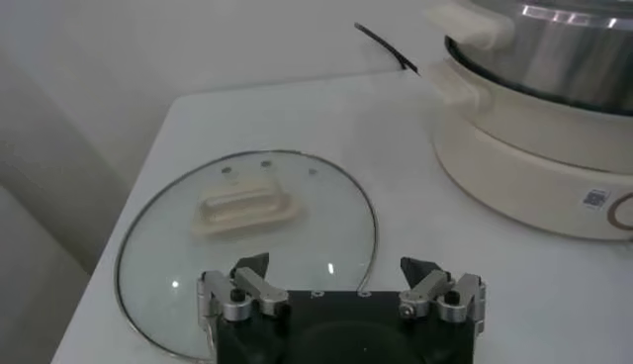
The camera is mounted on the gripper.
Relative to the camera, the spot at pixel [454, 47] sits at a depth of 340 mm.
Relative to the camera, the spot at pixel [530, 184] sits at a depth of 317 mm.
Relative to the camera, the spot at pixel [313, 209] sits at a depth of 372 mm.
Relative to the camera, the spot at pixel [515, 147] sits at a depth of 313 mm.
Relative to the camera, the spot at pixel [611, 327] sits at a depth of 268 mm.
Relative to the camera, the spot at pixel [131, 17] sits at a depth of 520 mm.
